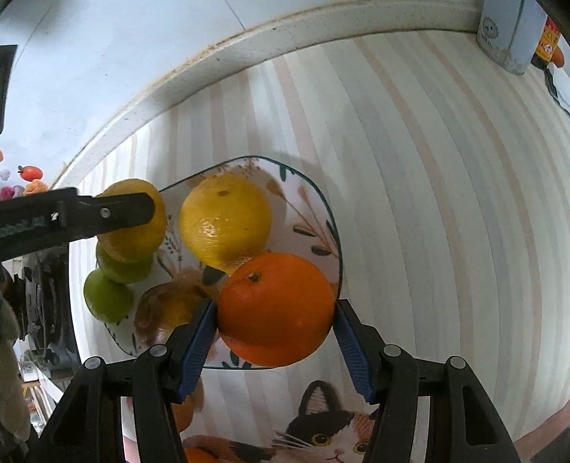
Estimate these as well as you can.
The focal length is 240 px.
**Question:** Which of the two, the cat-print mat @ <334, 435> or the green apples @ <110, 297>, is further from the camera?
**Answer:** The green apples

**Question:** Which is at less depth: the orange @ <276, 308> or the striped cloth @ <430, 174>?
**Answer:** The orange

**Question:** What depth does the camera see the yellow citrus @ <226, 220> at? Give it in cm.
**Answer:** 13.2 centimetres

